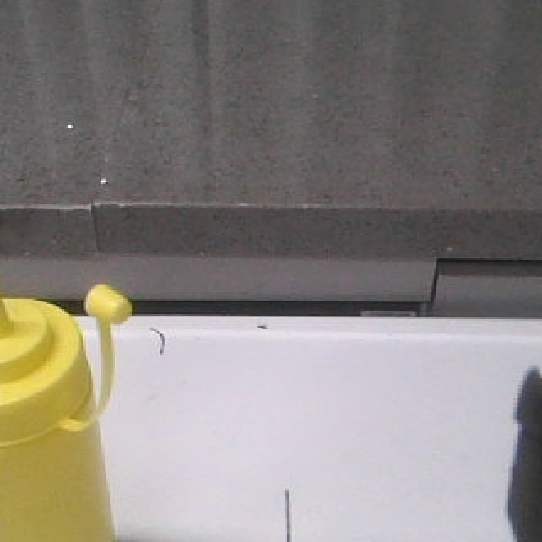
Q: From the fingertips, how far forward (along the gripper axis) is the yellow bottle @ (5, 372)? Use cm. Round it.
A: 16
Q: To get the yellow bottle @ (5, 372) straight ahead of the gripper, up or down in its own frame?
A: down
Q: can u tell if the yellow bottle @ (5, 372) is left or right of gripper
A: left
